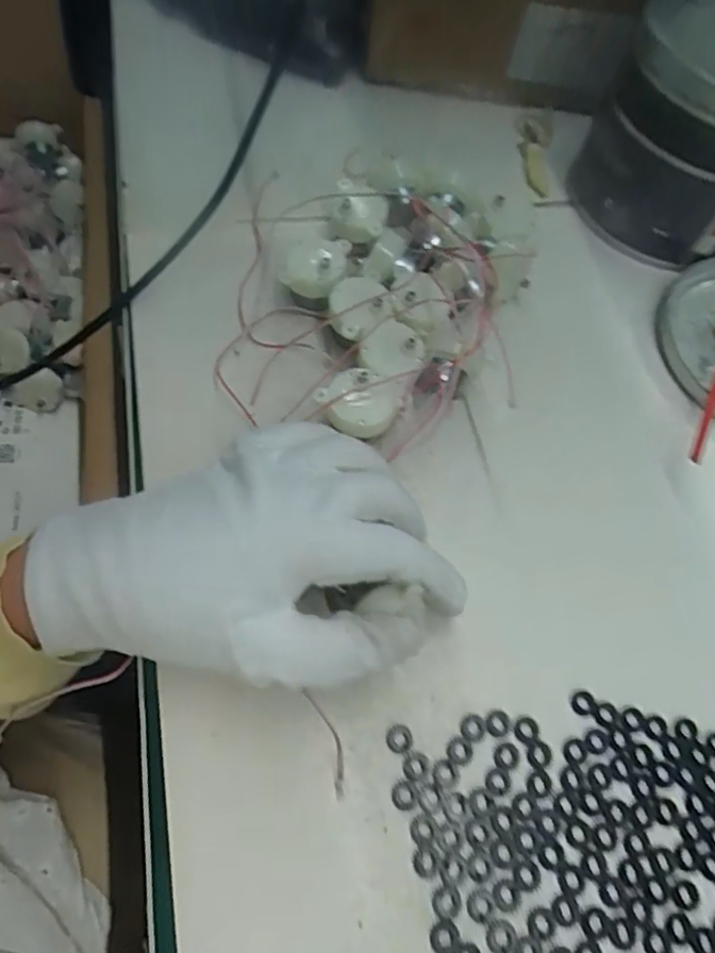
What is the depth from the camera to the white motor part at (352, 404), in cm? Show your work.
Opposite edges: (316, 389), (391, 425)
Physical size across the line of sight ~ 3.9 cm
Size in pixels = sqrt((391 - 316)**2 + (425 - 389)**2) = 83 px
Focal length ~ 610 px
Depth = focal length * physical size / size in pixels = 610 * 3.9 / 83 = 28.7 cm
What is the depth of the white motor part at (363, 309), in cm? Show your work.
Opposite edges: (355, 276), (355, 343)
Physical size across the line of sight ~ 3.4 cm
Size in pixels = 343 - 276 = 67 px
Depth = focal length * physical size / size in pixels = 610 * 3.4 / 67 = 31.0 cm
